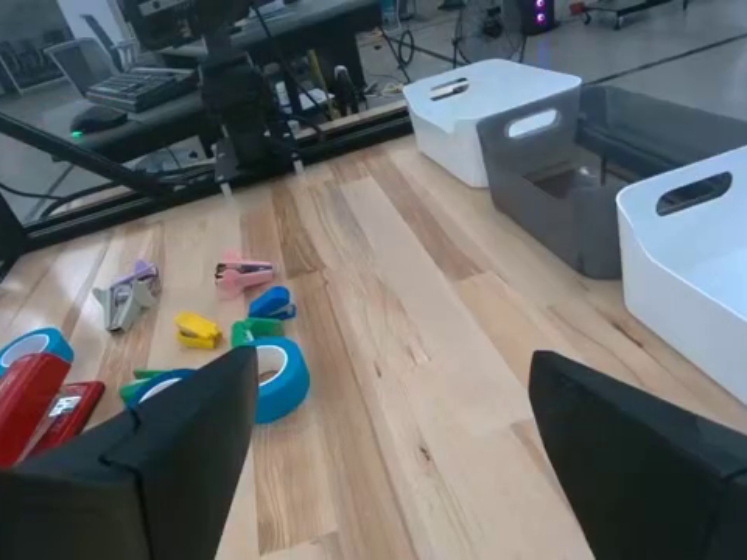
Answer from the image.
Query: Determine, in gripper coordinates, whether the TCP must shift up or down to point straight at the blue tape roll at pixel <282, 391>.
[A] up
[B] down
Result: B
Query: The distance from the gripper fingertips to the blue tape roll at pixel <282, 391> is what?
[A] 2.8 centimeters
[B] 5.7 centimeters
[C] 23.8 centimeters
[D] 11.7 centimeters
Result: C
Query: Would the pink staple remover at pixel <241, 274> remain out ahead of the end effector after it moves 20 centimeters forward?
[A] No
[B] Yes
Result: B
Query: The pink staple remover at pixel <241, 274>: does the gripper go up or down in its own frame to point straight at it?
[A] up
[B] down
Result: B
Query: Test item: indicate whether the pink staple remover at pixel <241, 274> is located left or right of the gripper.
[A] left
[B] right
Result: A
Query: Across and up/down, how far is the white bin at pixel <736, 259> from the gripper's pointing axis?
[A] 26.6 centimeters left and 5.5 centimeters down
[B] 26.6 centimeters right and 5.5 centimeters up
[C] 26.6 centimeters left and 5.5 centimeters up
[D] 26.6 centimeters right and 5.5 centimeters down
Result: D
